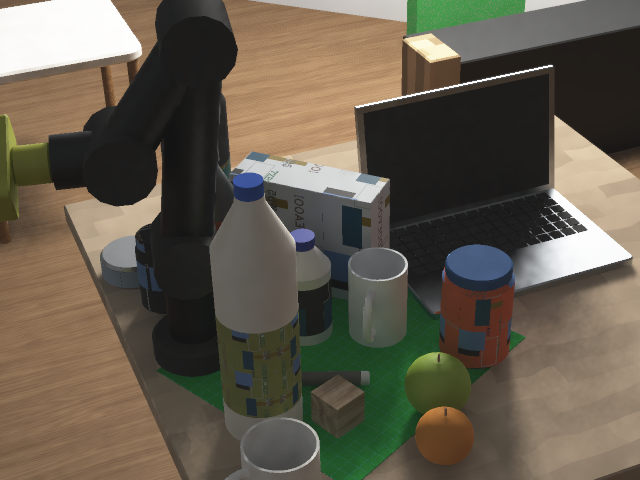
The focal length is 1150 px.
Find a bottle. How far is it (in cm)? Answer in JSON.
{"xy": [256, 311], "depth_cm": 116.3}
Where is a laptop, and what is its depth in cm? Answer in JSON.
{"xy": [479, 183], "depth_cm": 163.1}
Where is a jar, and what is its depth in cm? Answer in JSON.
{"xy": [477, 305], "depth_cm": 130.5}
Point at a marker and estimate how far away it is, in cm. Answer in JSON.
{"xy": [328, 375], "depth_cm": 133.6}
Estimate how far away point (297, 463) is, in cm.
120.8
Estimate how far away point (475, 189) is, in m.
1.63
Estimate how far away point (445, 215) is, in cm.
162.8
